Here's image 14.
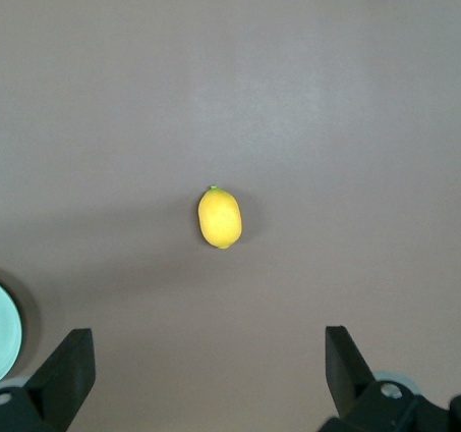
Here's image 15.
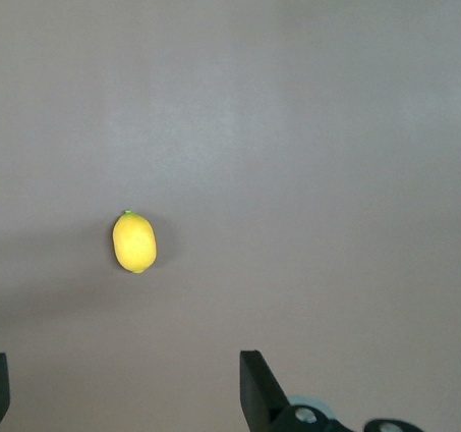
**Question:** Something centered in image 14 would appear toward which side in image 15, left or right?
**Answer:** left

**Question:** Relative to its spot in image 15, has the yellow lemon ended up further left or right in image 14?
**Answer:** right

